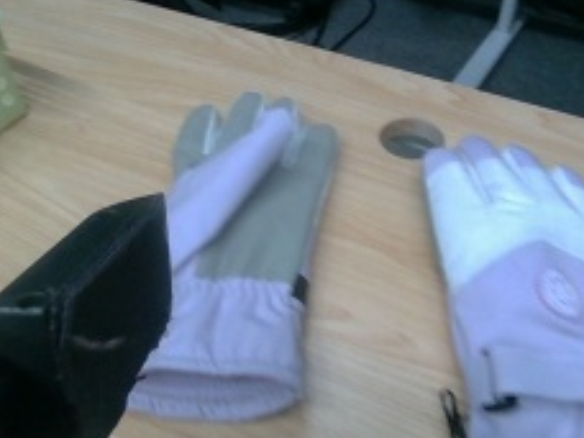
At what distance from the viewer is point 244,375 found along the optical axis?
0.26 m

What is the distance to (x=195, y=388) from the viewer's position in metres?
0.28

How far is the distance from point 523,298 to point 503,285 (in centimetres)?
1.2

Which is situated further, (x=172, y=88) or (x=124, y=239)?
(x=172, y=88)

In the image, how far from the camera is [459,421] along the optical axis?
0.27 meters

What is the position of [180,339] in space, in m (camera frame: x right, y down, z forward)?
(-0.054, 0.059, 0.278)

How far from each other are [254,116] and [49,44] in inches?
9.87

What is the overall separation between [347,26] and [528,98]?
622 mm

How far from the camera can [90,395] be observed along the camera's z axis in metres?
0.07

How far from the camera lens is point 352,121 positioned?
1.443 feet

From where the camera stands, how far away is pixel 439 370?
0.29 meters

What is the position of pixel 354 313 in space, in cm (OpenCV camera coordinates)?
(3.7, 5.4, 31.9)

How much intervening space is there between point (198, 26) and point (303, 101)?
0.16 meters

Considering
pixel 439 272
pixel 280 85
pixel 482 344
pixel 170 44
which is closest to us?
pixel 482 344

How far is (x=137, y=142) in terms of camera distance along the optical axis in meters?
0.43

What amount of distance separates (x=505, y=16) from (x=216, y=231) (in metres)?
1.58

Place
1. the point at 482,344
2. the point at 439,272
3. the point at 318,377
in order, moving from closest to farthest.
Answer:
the point at 482,344
the point at 318,377
the point at 439,272

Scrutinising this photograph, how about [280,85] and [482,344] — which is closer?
[482,344]

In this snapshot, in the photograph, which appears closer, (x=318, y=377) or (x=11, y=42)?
(x=318, y=377)

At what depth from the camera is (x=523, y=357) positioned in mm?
253

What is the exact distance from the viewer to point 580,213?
0.32 meters

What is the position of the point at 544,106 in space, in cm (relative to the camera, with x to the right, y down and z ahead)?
(66.5, -29.7, 141.2)

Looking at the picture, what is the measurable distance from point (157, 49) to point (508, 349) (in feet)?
1.36
